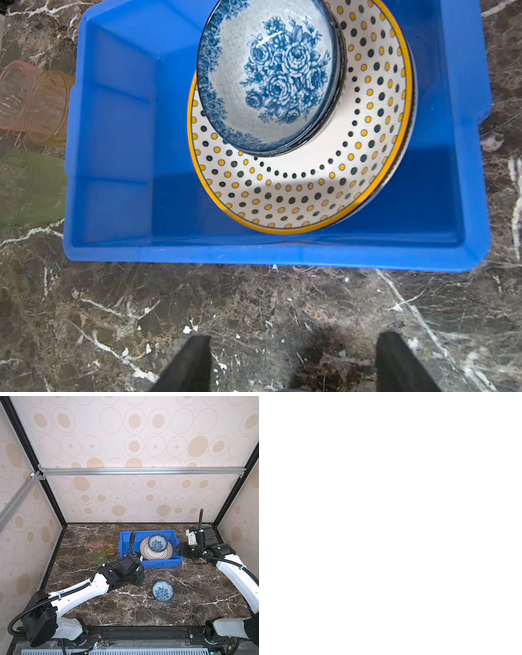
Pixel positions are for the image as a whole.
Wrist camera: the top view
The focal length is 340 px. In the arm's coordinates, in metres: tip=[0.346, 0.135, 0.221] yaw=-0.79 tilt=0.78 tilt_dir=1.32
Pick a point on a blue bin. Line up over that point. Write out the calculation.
Blue bin: at (282, 251)
Spot straight below the gripper: (405, 267)
Gap right in the picture ≈ -0.061 m
Gap up in the picture ≈ 0.017 m
Picture right, in the arm's axes = (cos(yaw), sin(yaw)) = (cos(-0.79), sin(-0.79)) = (0.704, -0.710)
Picture up, in the arm's axes = (-sin(yaw), cos(yaw)) = (0.710, 0.704)
Move = gap right × picture right + gap up × picture up = -0.061 × (0.704, -0.710) + 0.017 × (0.710, 0.704) = (-0.031, 0.055) m
Goal = tip + move = (0.346, 0.135) + (-0.031, 0.055) = (0.315, 0.190) m
Distance to move = √((-0.031)² + 0.055²) = 0.063 m
Already lined up (within 0.02 m)? 0.063 ≥ 0.02, so no
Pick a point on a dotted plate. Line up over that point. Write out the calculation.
Dotted plate: at (307, 184)
Spot straight below the gripper: (405, 267)
Gap right in the picture ≈ -0.069 m
Gap up in the picture ≈ 0.065 m
Picture right, in the arm's axes = (cos(yaw), sin(yaw)) = (cos(-0.79), sin(-0.79)) = (0.704, -0.710)
Picture up, in the arm's axes = (-sin(yaw), cos(yaw)) = (0.710, 0.704)
Move = gap right × picture right + gap up × picture up = -0.069 × (0.704, -0.710) + 0.065 × (0.710, 0.704) = (-0.002, 0.095) m
Goal = tip + move = (0.346, 0.135) + (-0.002, 0.095) = (0.344, 0.230) m
Distance to move = √((-0.002)² + 0.095²) = 0.095 m
Already lined up (within 0.02 m)? 0.095 ≥ 0.02, so no
